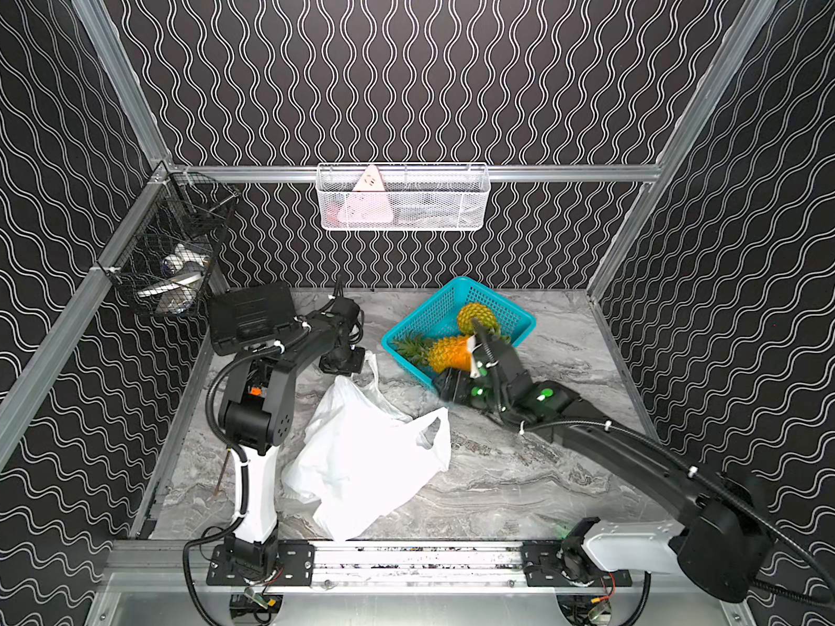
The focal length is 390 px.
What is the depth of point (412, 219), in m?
0.917
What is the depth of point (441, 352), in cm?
92.8
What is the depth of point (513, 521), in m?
0.816
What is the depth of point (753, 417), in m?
0.701
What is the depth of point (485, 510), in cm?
82.9
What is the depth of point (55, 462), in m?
0.641
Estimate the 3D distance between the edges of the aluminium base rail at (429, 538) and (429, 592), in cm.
9.1
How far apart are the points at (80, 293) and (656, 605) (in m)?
1.160
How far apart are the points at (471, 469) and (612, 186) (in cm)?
79.6
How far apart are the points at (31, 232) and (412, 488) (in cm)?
78.6
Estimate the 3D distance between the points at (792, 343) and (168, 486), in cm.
121.9
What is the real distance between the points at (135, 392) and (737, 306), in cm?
123.1
